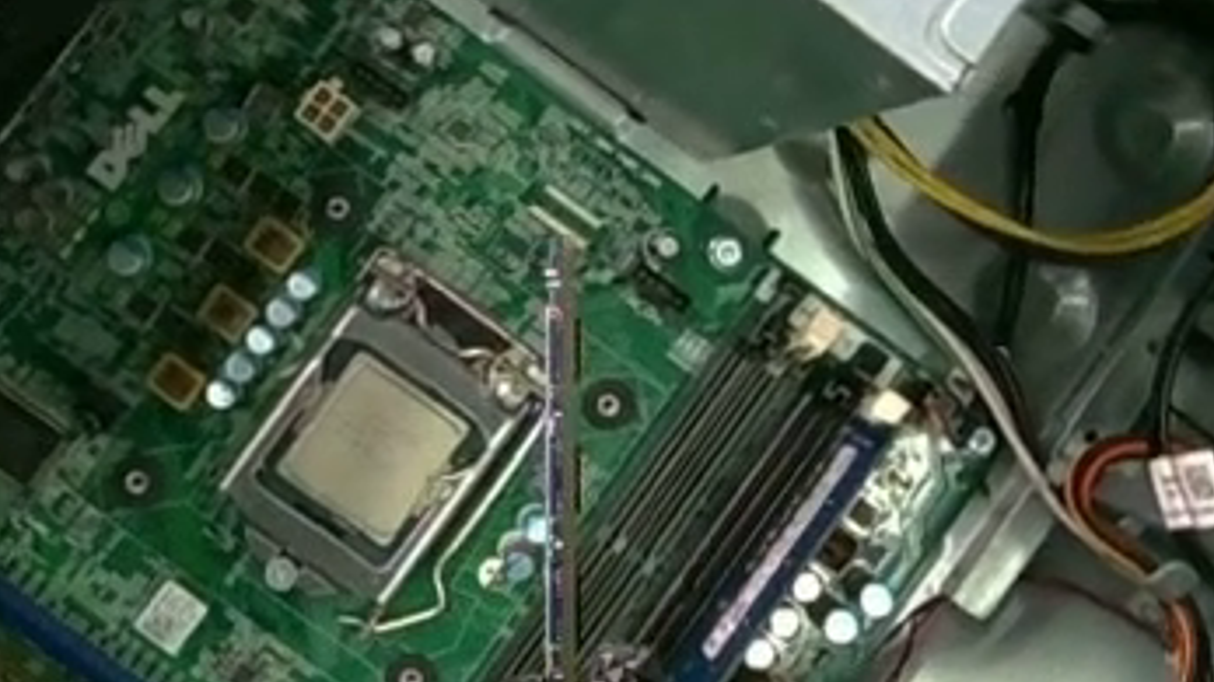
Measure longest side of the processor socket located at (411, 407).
0.066 meters.
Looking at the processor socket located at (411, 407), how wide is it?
0.047 meters.
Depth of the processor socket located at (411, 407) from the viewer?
0.303 meters.
